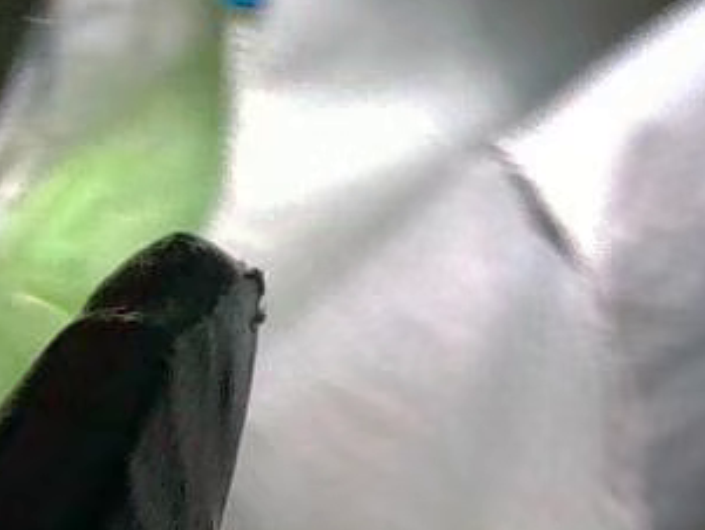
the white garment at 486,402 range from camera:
15.8 centimeters.
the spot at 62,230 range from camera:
24.4 centimeters.
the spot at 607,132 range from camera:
14.7 centimeters.
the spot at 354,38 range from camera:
20.9 centimeters.
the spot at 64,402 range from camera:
6.9 centimeters.
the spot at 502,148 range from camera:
14.7 centimeters.
